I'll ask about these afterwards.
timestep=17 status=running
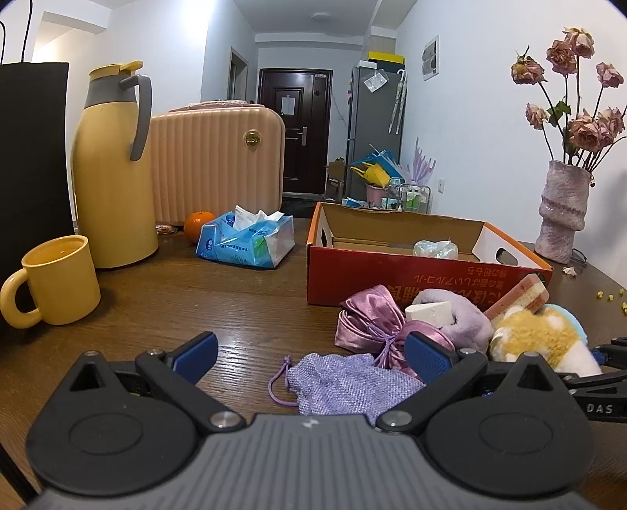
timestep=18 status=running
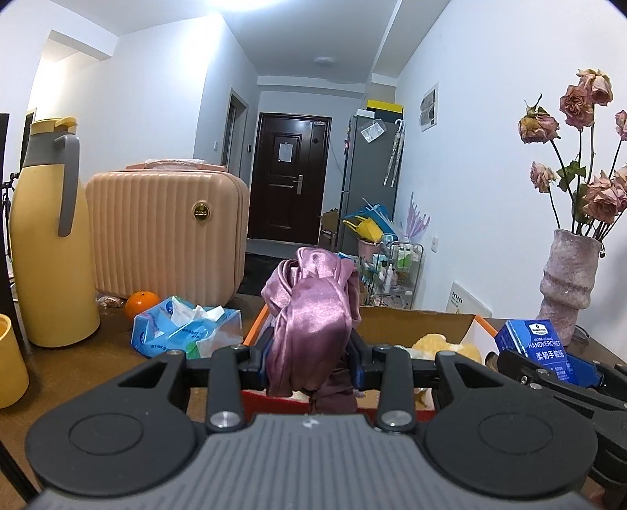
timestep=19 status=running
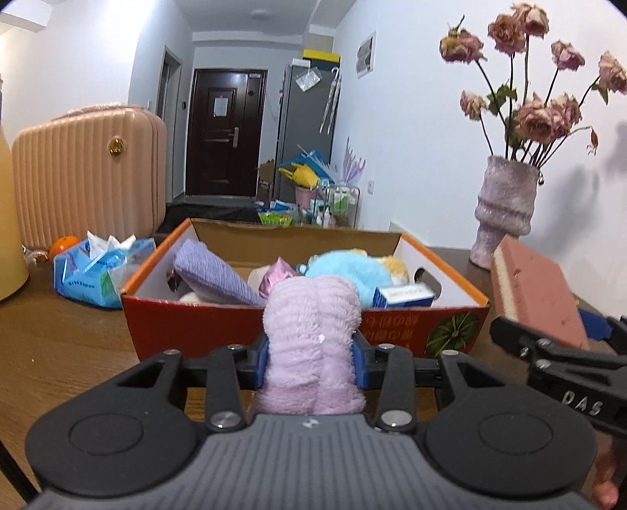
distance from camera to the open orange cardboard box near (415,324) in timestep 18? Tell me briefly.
About 417 mm.
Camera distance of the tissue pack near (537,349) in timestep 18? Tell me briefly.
It's 146 mm away.
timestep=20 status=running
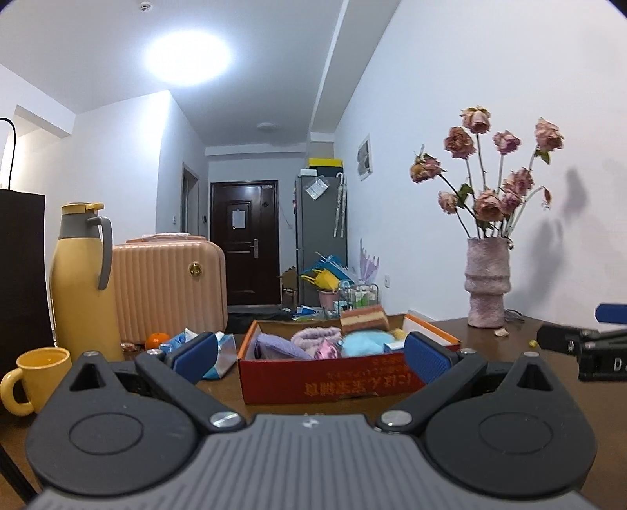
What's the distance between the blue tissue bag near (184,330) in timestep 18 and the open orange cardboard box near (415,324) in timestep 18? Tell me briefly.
About 323 mm.
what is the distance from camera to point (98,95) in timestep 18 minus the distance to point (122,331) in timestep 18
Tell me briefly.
Close to 1798 mm.
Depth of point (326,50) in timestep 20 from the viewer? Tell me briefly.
The depth is 2056 mm.
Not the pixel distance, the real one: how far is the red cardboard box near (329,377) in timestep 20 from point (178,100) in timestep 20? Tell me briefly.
~3426 mm
